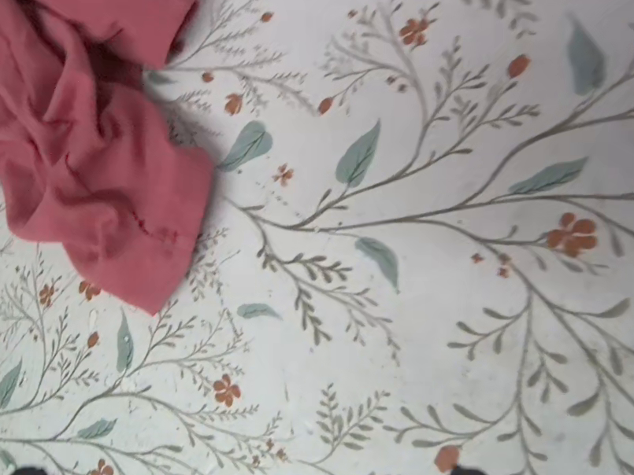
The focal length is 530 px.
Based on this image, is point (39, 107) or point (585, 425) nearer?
point (585, 425)

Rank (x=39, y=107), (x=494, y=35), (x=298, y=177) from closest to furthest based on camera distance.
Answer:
(x=494, y=35), (x=298, y=177), (x=39, y=107)

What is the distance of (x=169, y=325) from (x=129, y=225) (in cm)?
5.5

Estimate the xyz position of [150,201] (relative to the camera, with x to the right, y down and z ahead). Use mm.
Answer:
(-90, -18, 273)

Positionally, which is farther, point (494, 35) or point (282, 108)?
point (282, 108)

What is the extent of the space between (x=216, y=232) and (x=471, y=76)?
141 mm

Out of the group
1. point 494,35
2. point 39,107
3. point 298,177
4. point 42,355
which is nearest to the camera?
point 494,35

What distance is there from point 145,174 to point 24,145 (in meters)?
0.092

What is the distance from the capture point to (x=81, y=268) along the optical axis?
0.285 m

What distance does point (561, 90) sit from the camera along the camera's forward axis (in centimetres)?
22.4

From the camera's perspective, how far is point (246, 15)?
0.284 m

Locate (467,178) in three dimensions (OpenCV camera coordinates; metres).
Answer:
(0.062, -0.024, 0.233)

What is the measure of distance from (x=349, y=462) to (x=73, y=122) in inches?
8.68

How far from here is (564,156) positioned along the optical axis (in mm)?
222

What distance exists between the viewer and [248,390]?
25.7 centimetres

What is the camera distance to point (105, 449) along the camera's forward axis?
0.283 metres

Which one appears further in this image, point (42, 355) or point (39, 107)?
point (42, 355)

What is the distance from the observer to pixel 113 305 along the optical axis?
11.58 inches

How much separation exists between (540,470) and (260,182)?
163 millimetres

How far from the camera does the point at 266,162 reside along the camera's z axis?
26.9 cm

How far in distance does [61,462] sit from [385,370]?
0.194 meters

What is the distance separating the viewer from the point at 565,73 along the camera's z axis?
0.737 feet

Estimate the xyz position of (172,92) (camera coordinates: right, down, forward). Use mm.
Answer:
(-86, -80, 298)
